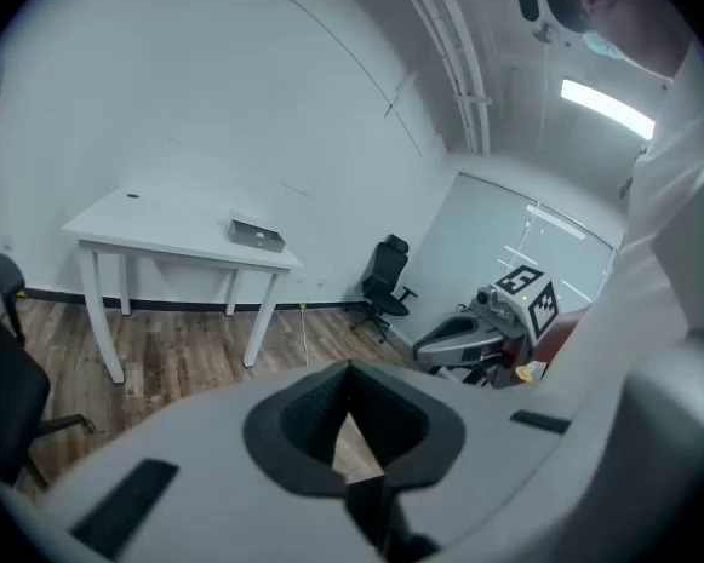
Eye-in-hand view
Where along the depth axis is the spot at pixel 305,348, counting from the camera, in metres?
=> 1.35
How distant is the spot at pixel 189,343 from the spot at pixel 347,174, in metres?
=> 1.52
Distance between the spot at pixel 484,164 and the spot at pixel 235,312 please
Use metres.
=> 3.04
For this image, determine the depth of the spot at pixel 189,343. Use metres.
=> 0.79
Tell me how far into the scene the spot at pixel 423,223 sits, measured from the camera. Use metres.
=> 2.19
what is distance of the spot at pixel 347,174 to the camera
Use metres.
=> 1.24
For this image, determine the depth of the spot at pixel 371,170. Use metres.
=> 1.36
